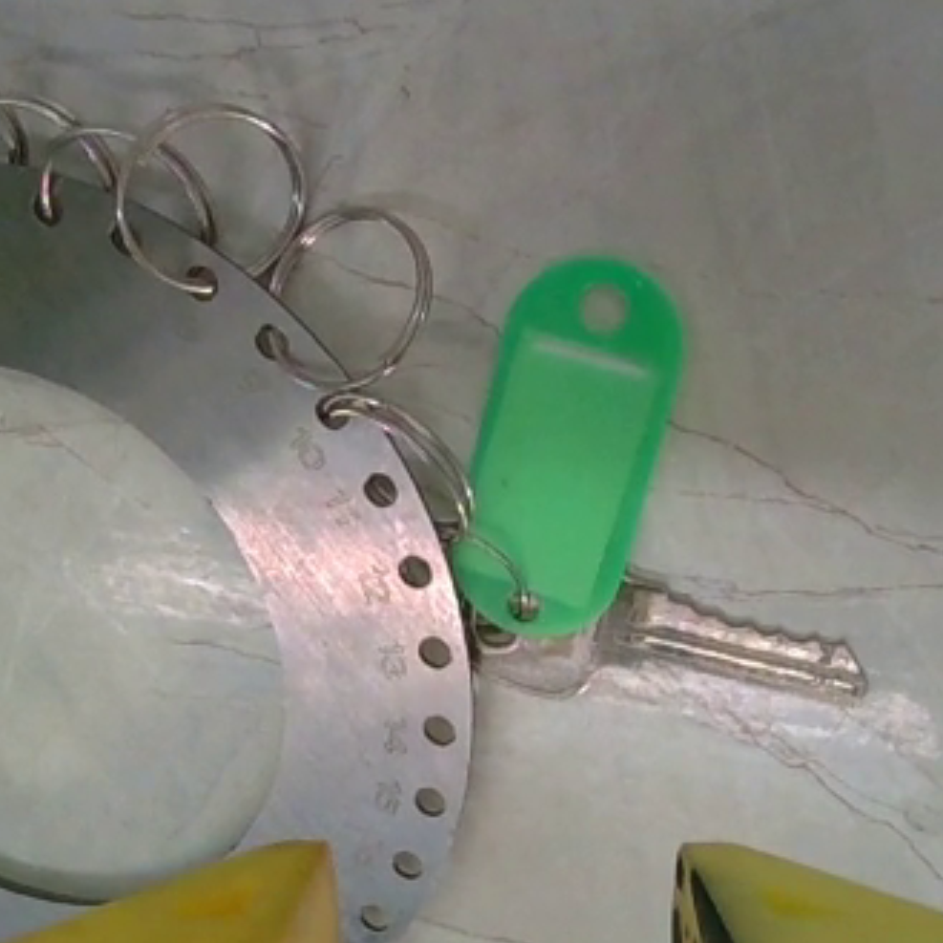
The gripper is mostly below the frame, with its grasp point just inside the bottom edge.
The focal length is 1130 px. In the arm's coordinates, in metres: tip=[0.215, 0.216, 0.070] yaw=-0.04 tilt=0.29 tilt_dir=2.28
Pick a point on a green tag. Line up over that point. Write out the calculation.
Green tag: at (571, 442)
Spot straight below the gripper: (589, 633)
Error right in the image ≈ -0.002 m
Error up in the image ≈ 0.027 m
Image right, in the arm's axes = (cos(yaw), sin(yaw)) = (cos(-0.04), sin(-0.04)) = (0.999, -0.040)
Image up, in the arm's axes = (-sin(yaw), cos(yaw)) = (0.040, 0.999)
Move = error right * image right + error up * image up = -0.002 * (0.999, -0.040) + 0.027 * (0.040, 0.999) = (-0.001, 0.027) m
Goal = tip + move = (0.215, 0.216) + (-0.001, 0.027) = (0.214, 0.243) m
Distance to move = sqrt((-0.001)^2 + 0.027^2) = 0.027 m
Lined up to begin with (within 0.02 m)? 0.027 >= 0.02, so no
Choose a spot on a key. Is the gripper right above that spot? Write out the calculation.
Key: at (758, 646)
Spot straight below the gripper: (589, 633)
Error right in the image ≈ 0.021 m
Error up in the image ≈ 0.000 m
Image right, in the arm's axes = (cos(yaw), sin(yaw)) = (cos(-0.04), sin(-0.04)) = (0.999, -0.040)
Image up, in the arm's axes = (-sin(yaw), cos(yaw)) = (0.040, 0.999)
Move = error right * image right + error up * image up = 0.021 * (0.999, -0.040) + 0.000 * (0.040, 0.999) = (0.021, -0.001) m
Goal = tip + move = (0.215, 0.216) + (0.021, -0.001) = (0.236, 0.215) m
Distance to move = sqrt(0.021^2 + (-0.001)^2) = 0.021 m
Lined up (within 0.02 m)? 0.021 >= 0.02, so no
